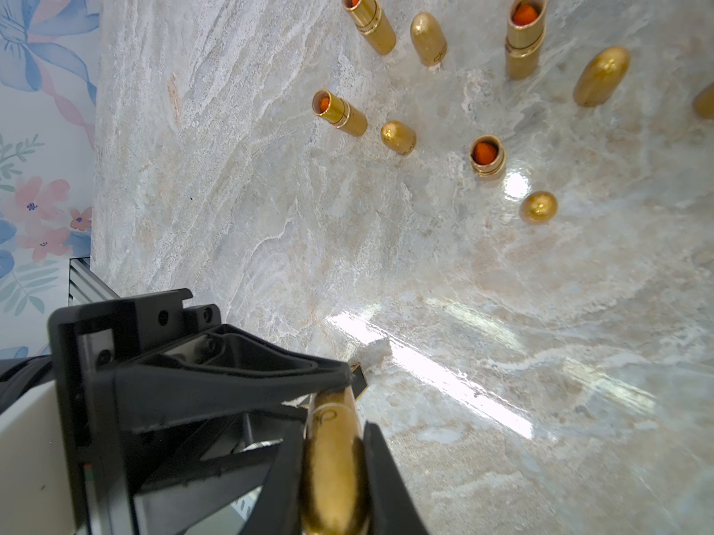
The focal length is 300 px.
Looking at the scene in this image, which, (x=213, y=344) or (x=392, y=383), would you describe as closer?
(x=213, y=344)

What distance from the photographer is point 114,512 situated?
3.86 inches

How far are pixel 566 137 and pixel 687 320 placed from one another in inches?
4.77

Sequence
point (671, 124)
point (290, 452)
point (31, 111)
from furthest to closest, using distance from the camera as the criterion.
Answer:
point (31, 111) > point (671, 124) > point (290, 452)

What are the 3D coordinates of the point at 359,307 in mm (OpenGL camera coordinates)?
(1, -35, -278)

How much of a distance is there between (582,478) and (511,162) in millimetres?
210

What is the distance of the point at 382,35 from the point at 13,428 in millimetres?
273

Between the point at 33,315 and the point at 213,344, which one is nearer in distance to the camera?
the point at 213,344

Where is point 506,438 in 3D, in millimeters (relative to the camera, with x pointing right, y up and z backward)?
(113, -122, -236)

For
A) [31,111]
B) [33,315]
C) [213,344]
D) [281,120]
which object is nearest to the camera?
[213,344]

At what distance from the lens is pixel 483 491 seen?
0.25 m

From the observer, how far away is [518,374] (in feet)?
0.74

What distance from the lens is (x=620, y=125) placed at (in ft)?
0.62

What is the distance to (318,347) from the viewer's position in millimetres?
303

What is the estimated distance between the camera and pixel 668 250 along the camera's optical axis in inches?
7.31

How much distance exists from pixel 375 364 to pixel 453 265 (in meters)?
0.11

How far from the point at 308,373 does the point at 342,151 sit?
20.1cm

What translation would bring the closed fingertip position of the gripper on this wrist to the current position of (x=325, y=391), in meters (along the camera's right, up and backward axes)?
(-0.006, 0.007, -0.018)

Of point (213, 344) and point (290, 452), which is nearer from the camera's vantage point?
point (290, 452)

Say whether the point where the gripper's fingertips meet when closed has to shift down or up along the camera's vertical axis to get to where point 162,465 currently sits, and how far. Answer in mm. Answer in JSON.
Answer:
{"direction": "down", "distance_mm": 19}

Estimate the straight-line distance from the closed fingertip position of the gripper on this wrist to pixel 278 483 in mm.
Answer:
38

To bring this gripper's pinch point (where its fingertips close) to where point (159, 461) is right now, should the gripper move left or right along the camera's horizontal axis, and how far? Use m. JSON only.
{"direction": "left", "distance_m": 0.069}

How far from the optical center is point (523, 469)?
23.3cm

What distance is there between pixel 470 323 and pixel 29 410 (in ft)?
0.79

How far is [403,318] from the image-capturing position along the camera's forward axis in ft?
0.85

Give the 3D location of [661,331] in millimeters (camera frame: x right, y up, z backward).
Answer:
(181, -35, -191)

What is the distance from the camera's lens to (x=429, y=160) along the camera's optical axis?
23.7 cm
